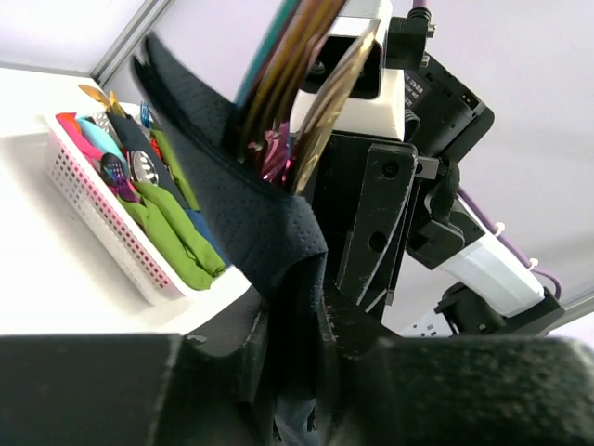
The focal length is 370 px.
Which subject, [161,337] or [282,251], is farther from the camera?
[282,251]

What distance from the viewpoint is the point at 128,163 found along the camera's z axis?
54.5 cm

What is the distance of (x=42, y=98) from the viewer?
0.635m

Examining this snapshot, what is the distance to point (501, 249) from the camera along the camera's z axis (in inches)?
13.91

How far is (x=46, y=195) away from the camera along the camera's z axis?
52.7 cm

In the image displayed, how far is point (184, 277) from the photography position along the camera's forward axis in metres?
0.504

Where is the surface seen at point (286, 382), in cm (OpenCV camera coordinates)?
(-0.4, 4.6, 10.9)

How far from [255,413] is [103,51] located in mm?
954

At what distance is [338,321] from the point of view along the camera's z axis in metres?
0.087

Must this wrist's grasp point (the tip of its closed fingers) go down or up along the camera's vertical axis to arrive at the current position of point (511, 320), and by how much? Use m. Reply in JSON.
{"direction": "down", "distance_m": 0.092}

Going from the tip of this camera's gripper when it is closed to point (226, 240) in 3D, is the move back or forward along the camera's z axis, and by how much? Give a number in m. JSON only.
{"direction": "back", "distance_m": 0.057}

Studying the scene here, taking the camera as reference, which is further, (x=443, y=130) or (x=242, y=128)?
(x=443, y=130)

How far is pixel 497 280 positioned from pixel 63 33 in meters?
0.837

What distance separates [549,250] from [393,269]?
0.686 m

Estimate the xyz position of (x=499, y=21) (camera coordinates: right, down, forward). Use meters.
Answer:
(0.355, -0.366, 0.637)

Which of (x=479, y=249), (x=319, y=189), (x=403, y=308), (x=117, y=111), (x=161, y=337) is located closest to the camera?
(x=161, y=337)

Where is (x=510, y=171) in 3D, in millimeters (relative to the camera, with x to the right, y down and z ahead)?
(408, -111, 698)

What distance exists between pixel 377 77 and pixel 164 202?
459 millimetres

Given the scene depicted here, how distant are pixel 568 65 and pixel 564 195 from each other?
0.756 ft

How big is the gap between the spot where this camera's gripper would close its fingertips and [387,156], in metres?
0.066

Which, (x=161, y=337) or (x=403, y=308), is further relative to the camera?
(x=403, y=308)

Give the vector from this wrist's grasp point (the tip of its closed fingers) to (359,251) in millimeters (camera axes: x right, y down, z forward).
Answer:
(29, -7, 18)

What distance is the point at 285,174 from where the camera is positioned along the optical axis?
0.300ft

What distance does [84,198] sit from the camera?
1.703 ft

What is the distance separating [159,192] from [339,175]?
0.439m

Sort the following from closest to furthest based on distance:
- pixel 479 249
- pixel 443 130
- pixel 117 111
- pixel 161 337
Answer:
pixel 161 337 < pixel 443 130 < pixel 479 249 < pixel 117 111

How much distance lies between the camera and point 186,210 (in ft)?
1.973
